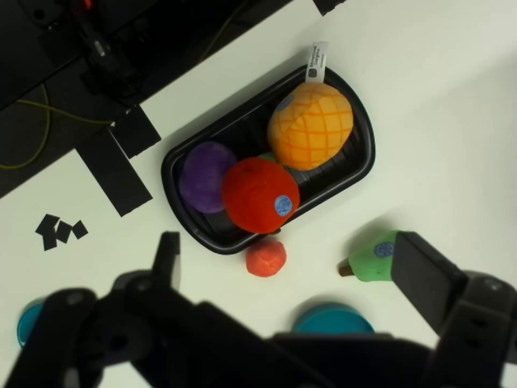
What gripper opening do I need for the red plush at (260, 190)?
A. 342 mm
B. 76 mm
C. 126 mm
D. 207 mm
B
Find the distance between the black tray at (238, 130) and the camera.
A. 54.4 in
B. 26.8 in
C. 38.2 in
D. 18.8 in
D
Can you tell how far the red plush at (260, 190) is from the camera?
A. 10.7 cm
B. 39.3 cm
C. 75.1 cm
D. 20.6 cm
B
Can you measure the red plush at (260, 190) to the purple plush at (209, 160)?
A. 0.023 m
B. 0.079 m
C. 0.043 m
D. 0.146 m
B
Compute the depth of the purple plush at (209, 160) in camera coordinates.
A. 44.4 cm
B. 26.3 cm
A
